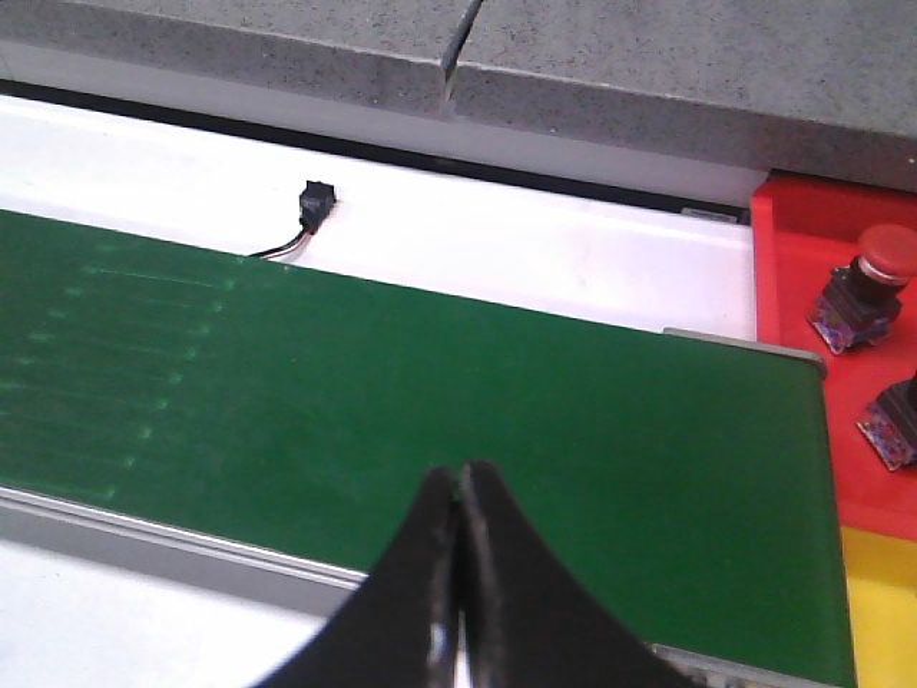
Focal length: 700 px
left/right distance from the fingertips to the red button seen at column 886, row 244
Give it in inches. 8.9 in to the right, approximately.
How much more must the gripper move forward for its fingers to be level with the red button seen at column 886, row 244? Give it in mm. 278 mm or so.
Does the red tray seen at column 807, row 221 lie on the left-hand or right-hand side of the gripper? Easy: right.
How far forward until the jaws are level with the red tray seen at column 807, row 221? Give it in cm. 38.3 cm ahead.
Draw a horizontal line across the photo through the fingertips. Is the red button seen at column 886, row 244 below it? No.
